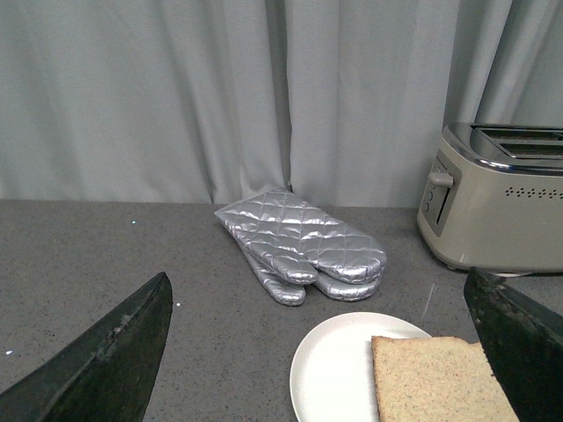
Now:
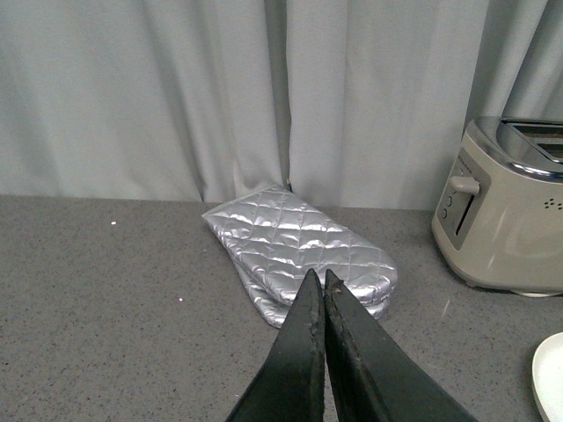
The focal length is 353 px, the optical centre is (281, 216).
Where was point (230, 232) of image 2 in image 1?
[240, 226]
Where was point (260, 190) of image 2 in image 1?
[265, 191]
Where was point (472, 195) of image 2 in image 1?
[448, 188]
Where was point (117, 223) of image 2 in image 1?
[137, 222]
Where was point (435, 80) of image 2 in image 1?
[415, 92]
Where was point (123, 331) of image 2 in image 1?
hidden
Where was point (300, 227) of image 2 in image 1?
[301, 221]
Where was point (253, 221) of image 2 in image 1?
[260, 217]
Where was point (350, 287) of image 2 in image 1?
[346, 267]
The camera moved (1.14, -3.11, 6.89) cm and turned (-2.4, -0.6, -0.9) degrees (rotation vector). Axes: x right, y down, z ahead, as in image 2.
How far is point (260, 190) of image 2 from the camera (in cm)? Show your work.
Match in image 1: (265, 191)
Lens distortion: small
Without the rotation = (265, 191) rotated by (2.4, 0.6, 0.9) degrees = (269, 176)
Parallax in y = 176 − 190 = -14 px
Pixels from centre = 176 − 216 = -40 px
Depth = (focal length × move down − pixels from centre × move ahead) ÷ parallax = (353 × (-3.11) − (-40) × 6.89) ÷ (-14) = (-1097.83 − (-275.6)) ÷ (-14) = -822.23 ÷ (-14) = 58.7 cm
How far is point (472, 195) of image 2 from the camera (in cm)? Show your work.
Match in image 1: (448, 188)
Lens distortion: small
Without the rotation = (448, 188) rotated by (2.4, 0.6, 0.9) degrees = (454, 176)
Parallax in y = 176 − 195 = -19 px
Pixels from centre = 176 − 216 = -40 px
Depth = (focal length × move down − pixels from centre × move ahead) ÷ parallax = (353 × (-3.11) − (-40) × 6.89) ÷ (-19) = (-1097.83 − (-275.6)) ÷ (-19) = -822.23 ÷ (-19) = 43.3 cm
